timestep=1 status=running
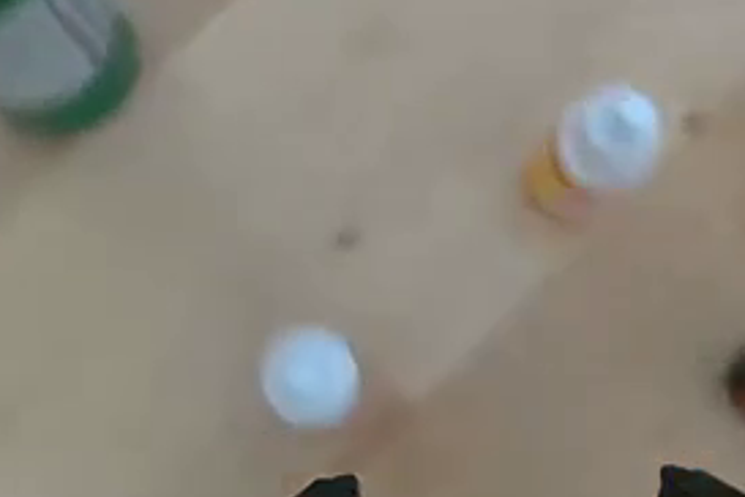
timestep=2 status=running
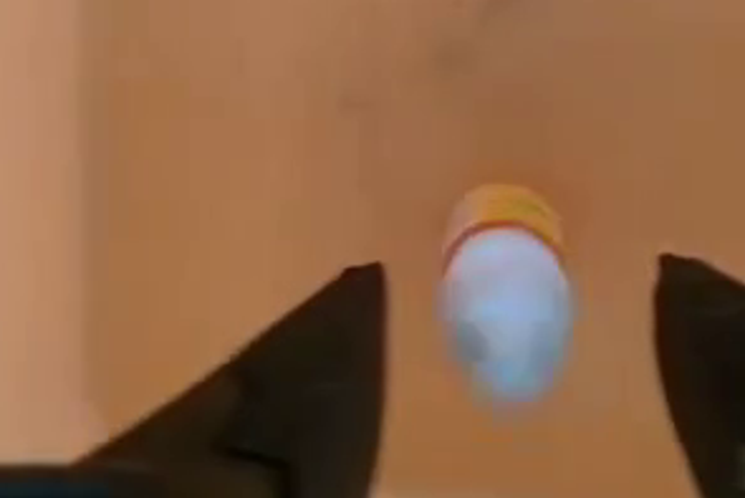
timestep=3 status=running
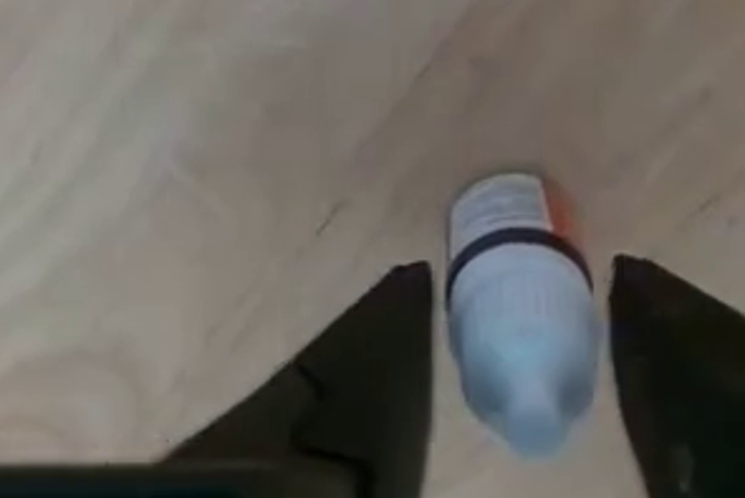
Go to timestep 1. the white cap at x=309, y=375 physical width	2 cm
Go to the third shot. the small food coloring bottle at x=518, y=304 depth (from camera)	9 cm
